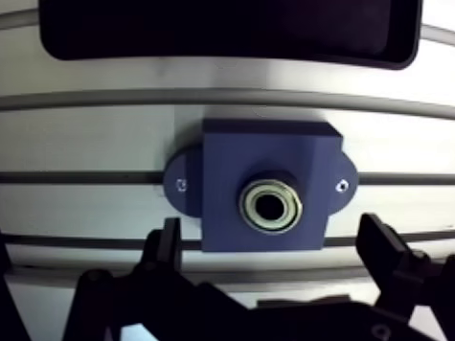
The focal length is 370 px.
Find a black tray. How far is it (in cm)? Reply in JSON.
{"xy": [229, 30], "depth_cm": 16.8}
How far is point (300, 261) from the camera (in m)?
0.255
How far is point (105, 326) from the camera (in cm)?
9.6
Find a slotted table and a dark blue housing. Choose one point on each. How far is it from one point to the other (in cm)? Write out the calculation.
Slotted table: pixel (90, 134), depth: about 20.7 cm
Dark blue housing: pixel (224, 192), depth: about 20.0 cm
Gap across the image: about 8.5 cm
Depth gap = 20.7 - 20.0 = 0.7 cm
Total distance = sqrt(gap across the image^2 + depth gap^2) = sqrt(8.5^2 + 0.7^2) = 8.5 cm
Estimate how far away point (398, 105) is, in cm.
20.8
